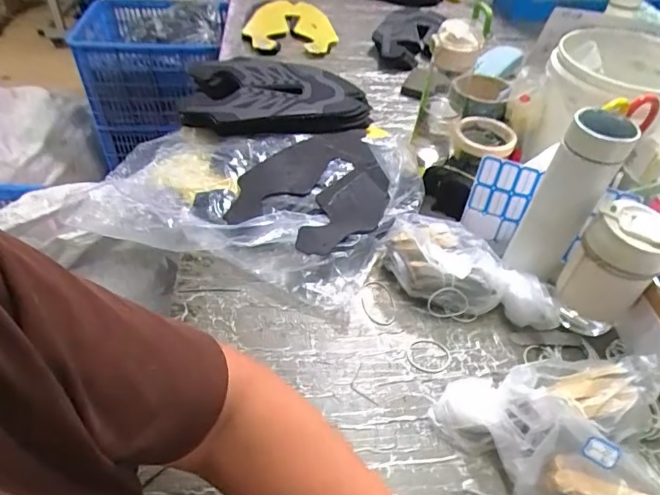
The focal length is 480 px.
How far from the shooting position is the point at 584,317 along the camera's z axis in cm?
57.2

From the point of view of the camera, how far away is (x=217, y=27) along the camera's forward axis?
1523mm

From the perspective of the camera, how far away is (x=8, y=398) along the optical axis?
21.5cm

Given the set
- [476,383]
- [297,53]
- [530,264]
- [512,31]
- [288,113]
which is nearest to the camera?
[476,383]

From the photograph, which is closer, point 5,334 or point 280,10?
point 5,334

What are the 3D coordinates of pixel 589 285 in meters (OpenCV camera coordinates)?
(0.290, 0.043, 0.532)

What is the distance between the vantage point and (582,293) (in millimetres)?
544

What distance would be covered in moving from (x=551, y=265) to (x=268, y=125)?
466mm

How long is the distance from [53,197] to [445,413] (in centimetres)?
68.0

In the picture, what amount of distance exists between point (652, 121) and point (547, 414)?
0.44m

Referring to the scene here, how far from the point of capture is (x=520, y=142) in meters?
0.74

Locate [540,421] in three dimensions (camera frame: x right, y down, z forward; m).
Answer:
(0.185, 0.153, 0.418)

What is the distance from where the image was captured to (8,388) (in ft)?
0.70

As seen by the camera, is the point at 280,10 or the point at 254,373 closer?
the point at 254,373

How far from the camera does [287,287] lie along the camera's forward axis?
0.59m

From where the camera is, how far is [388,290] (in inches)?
23.88

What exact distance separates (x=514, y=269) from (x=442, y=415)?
21.9 cm

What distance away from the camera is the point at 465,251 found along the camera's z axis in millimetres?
606

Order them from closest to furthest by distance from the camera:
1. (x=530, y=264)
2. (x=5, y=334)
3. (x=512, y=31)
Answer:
1. (x=5, y=334)
2. (x=530, y=264)
3. (x=512, y=31)

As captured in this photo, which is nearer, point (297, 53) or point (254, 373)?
point (254, 373)

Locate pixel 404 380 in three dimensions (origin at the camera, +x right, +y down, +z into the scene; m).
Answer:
(0.081, 0.146, 0.519)

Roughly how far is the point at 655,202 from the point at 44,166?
1.56 metres

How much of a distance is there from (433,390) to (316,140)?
444 mm
